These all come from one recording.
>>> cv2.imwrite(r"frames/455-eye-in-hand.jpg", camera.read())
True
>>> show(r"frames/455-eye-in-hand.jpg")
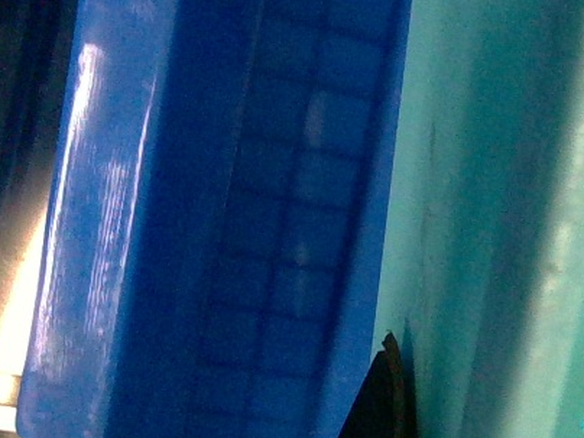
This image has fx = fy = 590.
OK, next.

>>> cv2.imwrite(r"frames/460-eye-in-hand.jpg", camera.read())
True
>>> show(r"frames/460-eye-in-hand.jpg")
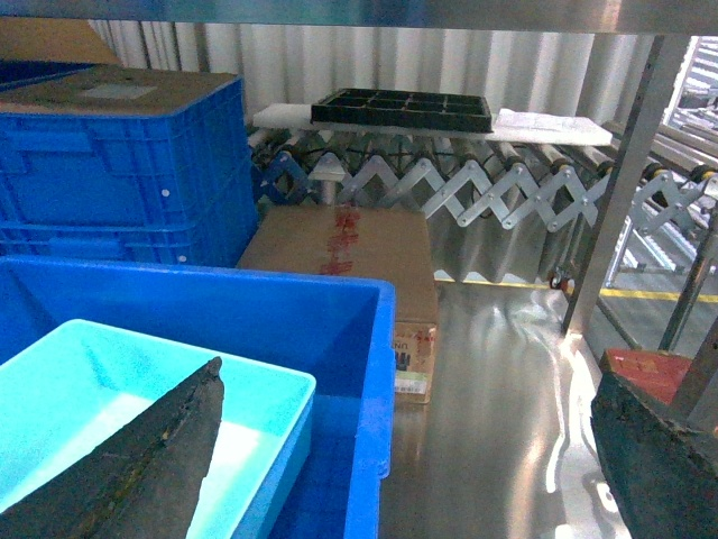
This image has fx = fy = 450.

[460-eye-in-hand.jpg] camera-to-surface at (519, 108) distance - 1551 millimeters
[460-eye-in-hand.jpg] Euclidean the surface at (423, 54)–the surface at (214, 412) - 1680 millimeters
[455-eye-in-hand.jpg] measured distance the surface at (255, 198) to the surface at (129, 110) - 184 millimeters
